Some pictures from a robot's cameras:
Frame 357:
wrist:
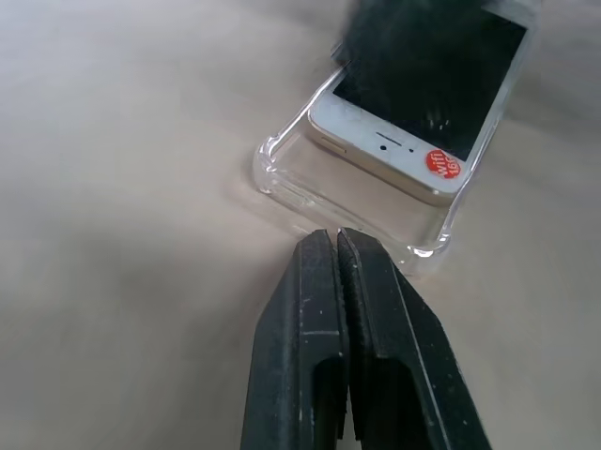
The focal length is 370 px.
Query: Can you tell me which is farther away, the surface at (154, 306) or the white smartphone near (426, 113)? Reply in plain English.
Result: The white smartphone near (426, 113) is farther.
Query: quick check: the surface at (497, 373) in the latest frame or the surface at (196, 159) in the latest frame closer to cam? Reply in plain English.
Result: The surface at (497, 373) in the latest frame is closest.
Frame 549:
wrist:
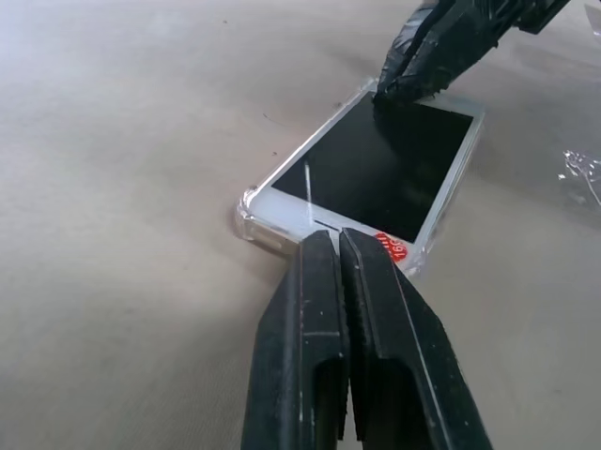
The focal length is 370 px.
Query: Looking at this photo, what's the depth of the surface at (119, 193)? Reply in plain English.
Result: About 12.1 centimeters.
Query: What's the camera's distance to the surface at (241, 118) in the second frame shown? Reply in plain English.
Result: 15.6 centimeters or so.
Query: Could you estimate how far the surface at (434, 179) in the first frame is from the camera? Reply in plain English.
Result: The depth is 11.3 centimeters.
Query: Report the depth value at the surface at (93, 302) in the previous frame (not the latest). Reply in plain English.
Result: Roughly 9.1 centimeters.
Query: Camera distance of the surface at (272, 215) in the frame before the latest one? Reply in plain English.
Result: The depth is 11.1 centimeters.
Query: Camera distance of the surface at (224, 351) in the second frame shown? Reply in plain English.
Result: The surface at (224, 351) in the second frame shown sits about 9.2 centimeters away.
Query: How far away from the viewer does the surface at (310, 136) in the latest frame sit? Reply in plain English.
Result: That's 15.5 centimeters.
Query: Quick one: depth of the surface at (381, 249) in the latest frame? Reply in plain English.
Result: 8.3 centimeters from the camera.
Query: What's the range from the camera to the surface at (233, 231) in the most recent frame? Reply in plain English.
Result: Around 11.8 centimeters.
